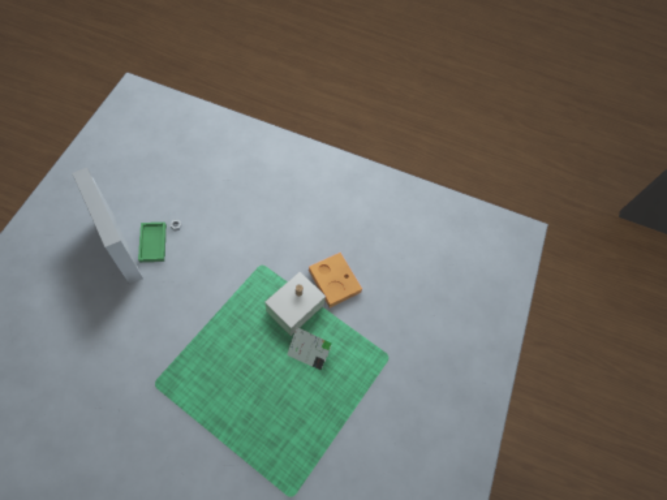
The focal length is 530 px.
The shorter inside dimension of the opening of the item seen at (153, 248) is 3.2 centimetres.
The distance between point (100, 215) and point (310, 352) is 35.2 centimetres.
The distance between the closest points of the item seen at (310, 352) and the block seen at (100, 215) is 25.7 centimetres.
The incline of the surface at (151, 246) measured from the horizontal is 0°.
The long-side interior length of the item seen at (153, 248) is 6.0 centimetres.
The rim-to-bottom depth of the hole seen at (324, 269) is 0.7 centimetres.
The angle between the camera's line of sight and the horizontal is 63°.
